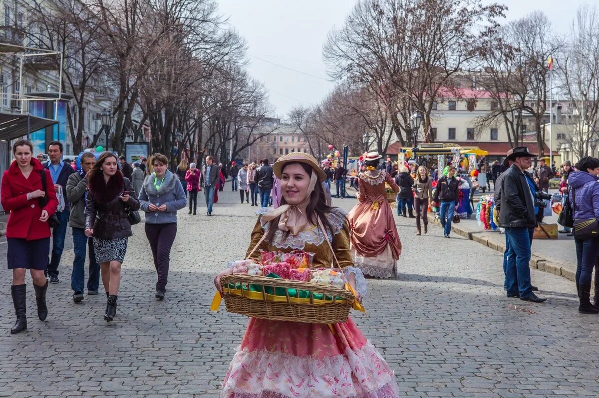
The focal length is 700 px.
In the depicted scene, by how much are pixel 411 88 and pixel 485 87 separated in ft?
43.1

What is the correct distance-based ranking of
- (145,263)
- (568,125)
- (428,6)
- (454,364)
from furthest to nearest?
1. (568,125)
2. (428,6)
3. (145,263)
4. (454,364)

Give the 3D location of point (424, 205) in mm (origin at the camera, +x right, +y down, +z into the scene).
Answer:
(3026, 151, 16938)

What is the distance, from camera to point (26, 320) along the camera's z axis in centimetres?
686

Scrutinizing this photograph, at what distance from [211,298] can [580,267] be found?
4334mm

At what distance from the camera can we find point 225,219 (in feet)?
68.7

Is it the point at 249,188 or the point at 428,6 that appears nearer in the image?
the point at 249,188

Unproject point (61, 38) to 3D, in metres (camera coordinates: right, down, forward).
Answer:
(-10.26, -6.93, 30.11)

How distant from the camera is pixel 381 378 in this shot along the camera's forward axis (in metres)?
3.64

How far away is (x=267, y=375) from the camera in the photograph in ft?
11.6

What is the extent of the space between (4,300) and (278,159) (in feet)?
18.1

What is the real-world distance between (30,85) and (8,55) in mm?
14301

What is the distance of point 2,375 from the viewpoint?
520 centimetres

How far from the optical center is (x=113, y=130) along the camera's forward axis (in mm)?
45188

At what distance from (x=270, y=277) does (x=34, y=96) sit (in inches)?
990

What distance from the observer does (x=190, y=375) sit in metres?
5.22

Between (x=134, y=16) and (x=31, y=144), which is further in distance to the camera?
(x=134, y=16)

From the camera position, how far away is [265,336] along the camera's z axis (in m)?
3.66

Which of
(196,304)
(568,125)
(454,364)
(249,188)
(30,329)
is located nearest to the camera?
(454,364)

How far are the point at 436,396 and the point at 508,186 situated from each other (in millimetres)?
4378

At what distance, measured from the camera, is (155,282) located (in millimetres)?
9539

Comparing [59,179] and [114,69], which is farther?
[114,69]

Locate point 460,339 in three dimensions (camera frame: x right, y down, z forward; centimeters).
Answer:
(149, 131, 648)
